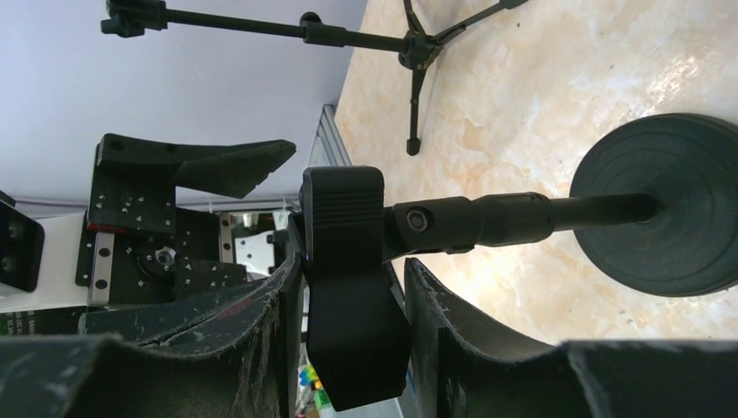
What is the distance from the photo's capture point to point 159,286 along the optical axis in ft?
0.799

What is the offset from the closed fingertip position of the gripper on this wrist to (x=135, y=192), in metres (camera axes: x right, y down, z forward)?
(-0.151, -0.033, 0.099)

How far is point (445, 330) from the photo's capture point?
7.6 centimetres

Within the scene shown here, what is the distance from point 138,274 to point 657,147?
0.324 m

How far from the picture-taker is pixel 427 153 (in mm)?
456

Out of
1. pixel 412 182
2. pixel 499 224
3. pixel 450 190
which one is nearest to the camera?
pixel 499 224

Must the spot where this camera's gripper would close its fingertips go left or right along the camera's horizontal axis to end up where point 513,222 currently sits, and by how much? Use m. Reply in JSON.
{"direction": "right", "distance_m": 0.068}

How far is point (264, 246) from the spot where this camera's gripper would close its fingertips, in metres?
0.421

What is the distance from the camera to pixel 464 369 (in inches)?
2.19

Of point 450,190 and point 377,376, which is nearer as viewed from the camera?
point 377,376

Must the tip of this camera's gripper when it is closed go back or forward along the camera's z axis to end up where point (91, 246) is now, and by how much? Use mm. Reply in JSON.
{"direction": "forward", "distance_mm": 77}

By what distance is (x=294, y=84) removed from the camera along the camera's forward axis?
2.300 feet

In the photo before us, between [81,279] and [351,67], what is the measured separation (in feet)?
1.733

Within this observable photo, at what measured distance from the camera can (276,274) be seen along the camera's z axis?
11.7 cm

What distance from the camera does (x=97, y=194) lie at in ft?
0.760

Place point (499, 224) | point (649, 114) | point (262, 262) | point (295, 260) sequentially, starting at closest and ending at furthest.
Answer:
point (295, 260), point (499, 224), point (649, 114), point (262, 262)

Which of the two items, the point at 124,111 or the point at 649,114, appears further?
the point at 124,111

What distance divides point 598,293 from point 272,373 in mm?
272

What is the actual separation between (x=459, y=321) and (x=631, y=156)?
21.2 cm

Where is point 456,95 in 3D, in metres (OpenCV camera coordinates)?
(0.093, -0.123, 0.399)

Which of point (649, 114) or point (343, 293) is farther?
point (649, 114)

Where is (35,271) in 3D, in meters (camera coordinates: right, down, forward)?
(-0.181, 0.032, 0.202)

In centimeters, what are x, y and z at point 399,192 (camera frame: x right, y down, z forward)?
(4.1, -2.7, 52.4)

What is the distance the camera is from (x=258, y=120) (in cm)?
73.9

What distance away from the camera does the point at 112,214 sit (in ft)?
0.762

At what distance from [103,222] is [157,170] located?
4.6cm

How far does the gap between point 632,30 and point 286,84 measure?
57.1 centimetres
